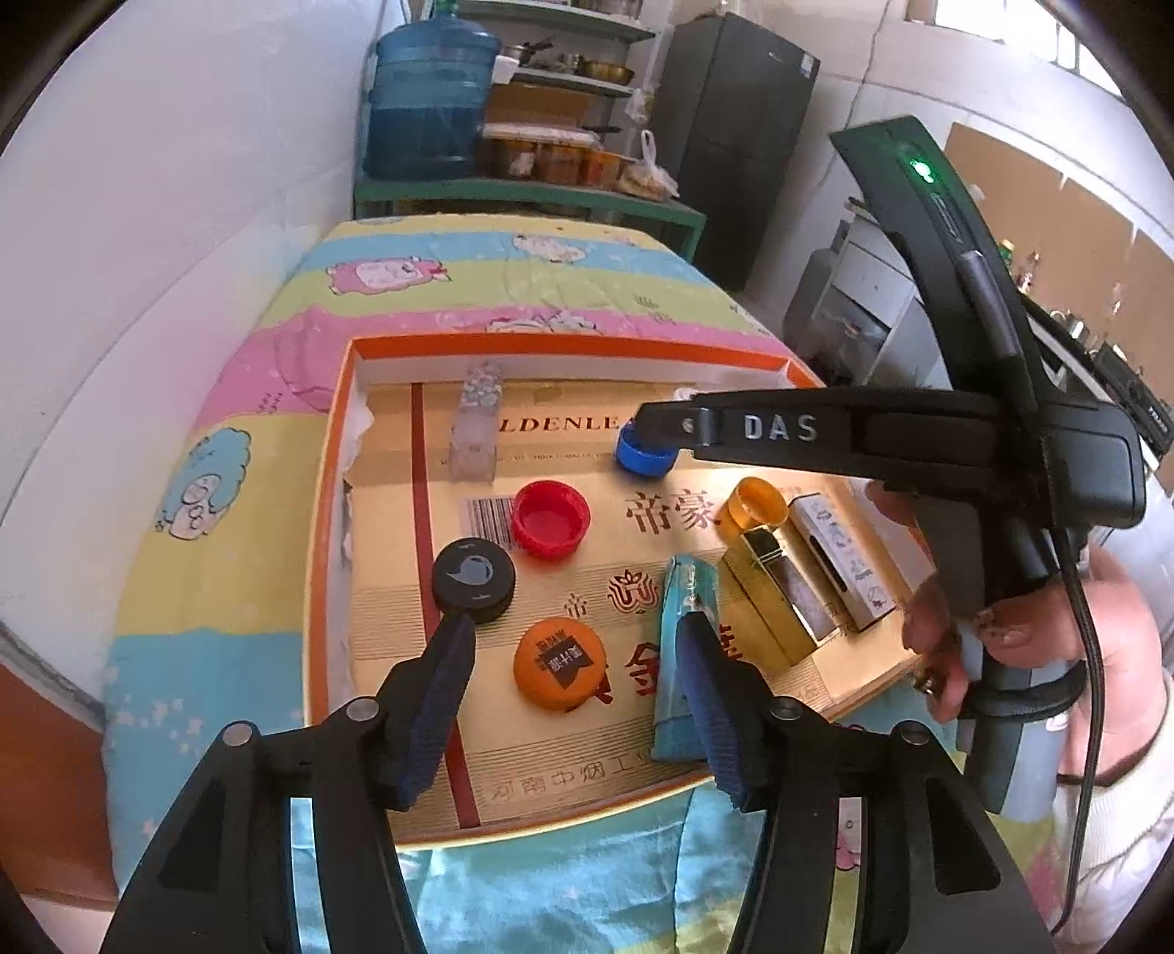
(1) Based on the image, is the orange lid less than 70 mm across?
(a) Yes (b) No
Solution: (a) Yes
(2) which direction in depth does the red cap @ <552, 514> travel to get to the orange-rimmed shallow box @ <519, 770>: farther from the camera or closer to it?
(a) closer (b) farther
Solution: (a) closer
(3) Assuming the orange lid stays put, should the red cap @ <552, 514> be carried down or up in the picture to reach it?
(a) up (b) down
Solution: (b) down
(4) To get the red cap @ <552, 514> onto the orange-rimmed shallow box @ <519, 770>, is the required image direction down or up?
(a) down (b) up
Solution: (a) down
